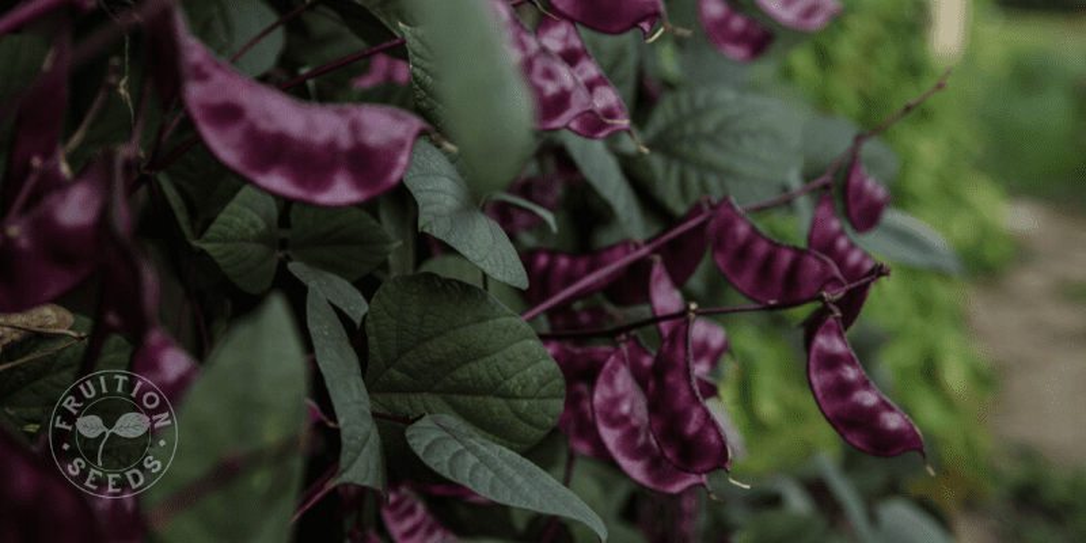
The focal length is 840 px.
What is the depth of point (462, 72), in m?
0.19
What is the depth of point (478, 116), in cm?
19.1
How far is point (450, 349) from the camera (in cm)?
35.2
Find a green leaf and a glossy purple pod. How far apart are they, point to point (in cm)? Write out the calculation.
Green leaf: pixel (460, 360), depth ≈ 35.4 cm
Glossy purple pod: pixel (296, 135), depth ≈ 24.8 cm
Difference across the image ≈ 8.7 cm
Depth difference = 35.4 - 24.8 = 10.6 cm
Straight-line distance = sqrt(difference across the image^2 + depth difference^2) = sqrt(8.7^2 + 10.6^2) = 13.7 cm
